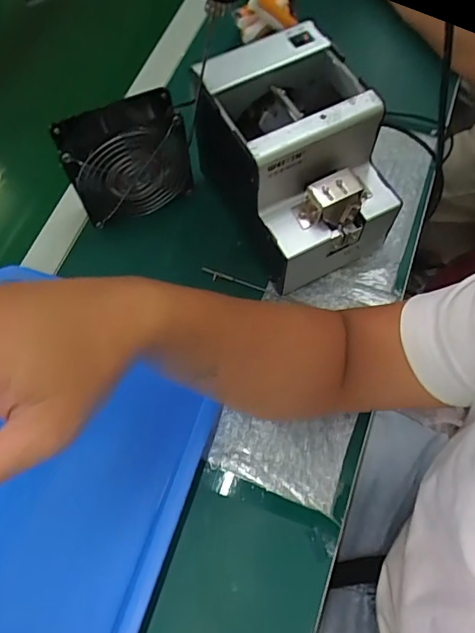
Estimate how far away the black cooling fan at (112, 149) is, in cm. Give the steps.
Opposite edges: (62, 167), (184, 124)
Physical size ≈ 13.3 cm
Size in pixels = √((184 − 62)² + (167 − 124)²) = 129 px
Focal length ≈ 480 px
Distance from the camera = focal length × physical size ÷ size in pixels = 480 × 13.3 ÷ 129 = 49.5 cm
